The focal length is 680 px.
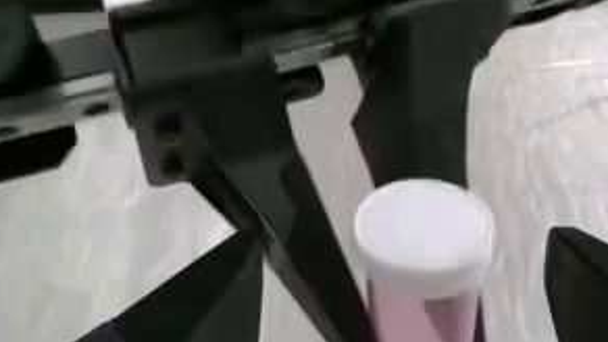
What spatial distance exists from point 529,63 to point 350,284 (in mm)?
344

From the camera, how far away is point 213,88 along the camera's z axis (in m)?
0.14

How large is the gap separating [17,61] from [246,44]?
44 mm

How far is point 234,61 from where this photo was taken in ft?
0.46

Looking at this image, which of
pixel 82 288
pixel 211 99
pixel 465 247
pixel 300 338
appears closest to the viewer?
pixel 465 247

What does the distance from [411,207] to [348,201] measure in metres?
0.22

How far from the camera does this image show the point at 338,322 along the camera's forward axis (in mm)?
145

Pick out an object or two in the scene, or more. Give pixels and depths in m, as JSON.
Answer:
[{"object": "held bottle", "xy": [419, 309], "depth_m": 0.123}]

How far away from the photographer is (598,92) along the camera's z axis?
1.363 ft

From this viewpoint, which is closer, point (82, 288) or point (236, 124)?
point (236, 124)

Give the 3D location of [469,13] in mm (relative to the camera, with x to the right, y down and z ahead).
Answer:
(38, -36, 153)

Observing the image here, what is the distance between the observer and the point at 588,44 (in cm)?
45.9

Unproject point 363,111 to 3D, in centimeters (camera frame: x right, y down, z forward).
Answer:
(1.6, -1.6, 18.1)

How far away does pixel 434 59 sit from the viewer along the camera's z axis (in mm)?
152

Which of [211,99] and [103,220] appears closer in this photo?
[211,99]

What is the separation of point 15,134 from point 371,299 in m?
0.09

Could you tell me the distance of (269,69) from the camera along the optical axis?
0.14 metres

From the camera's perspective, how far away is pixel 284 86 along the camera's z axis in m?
0.18
